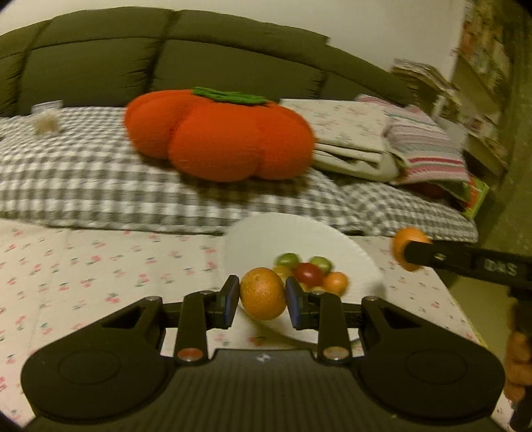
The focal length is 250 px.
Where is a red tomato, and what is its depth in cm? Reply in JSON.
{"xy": [307, 273], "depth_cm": 29.0}
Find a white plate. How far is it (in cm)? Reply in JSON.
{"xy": [255, 240], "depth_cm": 32.7}
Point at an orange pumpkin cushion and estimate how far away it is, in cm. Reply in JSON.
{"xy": [211, 140], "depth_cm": 30.7}
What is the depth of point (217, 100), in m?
0.366
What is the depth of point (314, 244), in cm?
36.0
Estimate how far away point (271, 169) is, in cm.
36.6
